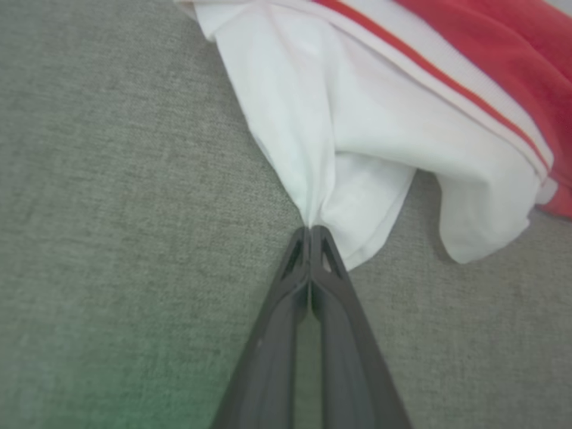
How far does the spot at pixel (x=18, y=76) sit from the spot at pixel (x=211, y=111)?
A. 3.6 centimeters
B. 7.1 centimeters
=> B
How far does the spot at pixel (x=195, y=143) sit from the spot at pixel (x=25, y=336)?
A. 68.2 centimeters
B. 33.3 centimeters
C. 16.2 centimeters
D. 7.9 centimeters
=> D
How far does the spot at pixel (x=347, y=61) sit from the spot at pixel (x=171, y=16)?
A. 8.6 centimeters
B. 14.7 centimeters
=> A
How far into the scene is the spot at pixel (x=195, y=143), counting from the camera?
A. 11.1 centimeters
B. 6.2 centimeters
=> A
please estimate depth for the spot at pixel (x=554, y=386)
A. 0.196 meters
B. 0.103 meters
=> B
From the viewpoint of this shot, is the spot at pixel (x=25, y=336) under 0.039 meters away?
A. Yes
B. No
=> B
